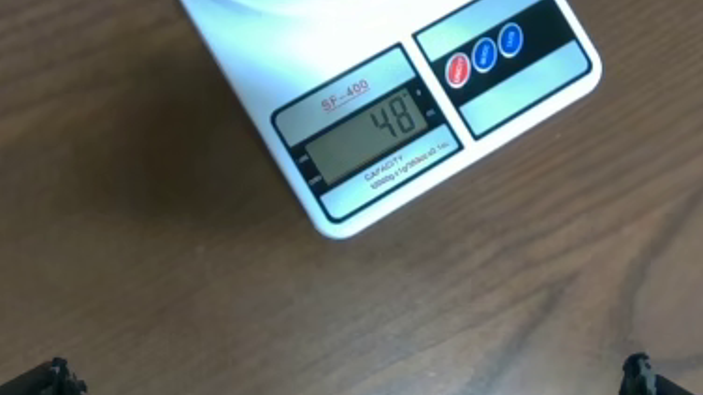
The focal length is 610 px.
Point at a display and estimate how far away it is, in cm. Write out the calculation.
Position in the image: (391, 122)
Edge pixels: (316, 167), (417, 106)
Size in the image = √((417 − 316)² + (167 − 106)²) = 118 px
True size ≈ 5.3 cm
Distance = focal length × true size / size in the image = 610 × 5.3 / 118 = 27.4 cm
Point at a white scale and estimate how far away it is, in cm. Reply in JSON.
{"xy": [395, 72], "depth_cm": 27.1}
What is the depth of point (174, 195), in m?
0.276
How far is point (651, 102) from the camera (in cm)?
29.7
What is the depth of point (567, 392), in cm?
26.9
